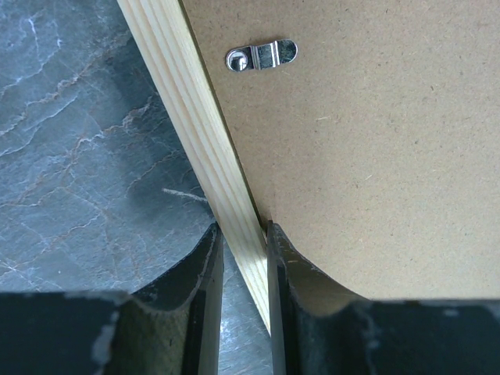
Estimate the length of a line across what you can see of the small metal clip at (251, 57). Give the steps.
Real size: about 2.5 cm
Edge pixels: (226, 62), (296, 50)
Apparent size = sqrt((296 - 226)^2 + (62 - 50)^2) = 71 px
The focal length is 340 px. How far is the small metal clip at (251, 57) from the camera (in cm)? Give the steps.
Distance from the camera = focal length * real size / apparent size = 340 * 2.5 / 71 = 12.0 cm
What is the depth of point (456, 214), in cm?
17.9
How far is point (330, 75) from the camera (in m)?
0.127
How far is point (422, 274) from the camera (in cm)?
19.9
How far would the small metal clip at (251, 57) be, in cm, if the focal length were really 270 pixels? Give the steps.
Distance from the camera = focal length * real size / apparent size = 270 * 2.5 / 71 = 9.5 cm
